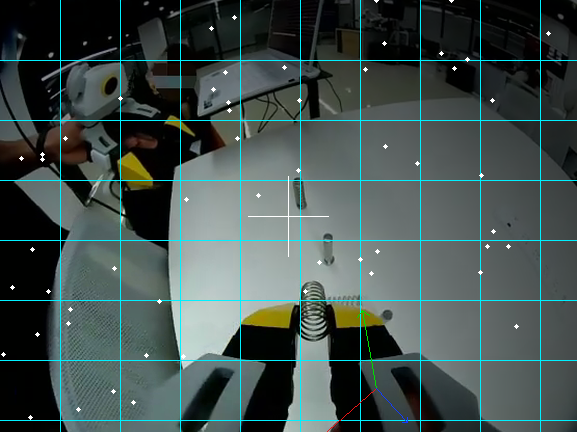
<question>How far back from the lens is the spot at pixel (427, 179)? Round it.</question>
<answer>35 cm</answer>
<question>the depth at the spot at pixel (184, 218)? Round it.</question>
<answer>38 cm</answer>
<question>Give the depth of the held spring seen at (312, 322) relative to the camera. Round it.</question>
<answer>11 cm</answer>
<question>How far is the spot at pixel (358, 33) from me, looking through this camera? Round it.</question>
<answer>328 cm</answer>
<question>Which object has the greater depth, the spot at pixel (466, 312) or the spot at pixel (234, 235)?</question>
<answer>the spot at pixel (234, 235)</answer>
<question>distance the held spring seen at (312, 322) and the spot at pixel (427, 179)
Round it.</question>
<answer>37 cm</answer>
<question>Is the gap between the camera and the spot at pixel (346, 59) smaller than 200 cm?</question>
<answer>no</answer>
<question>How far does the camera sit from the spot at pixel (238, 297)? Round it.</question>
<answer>27 cm</answer>
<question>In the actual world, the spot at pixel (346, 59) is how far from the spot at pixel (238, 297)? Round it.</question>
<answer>519 cm</answer>
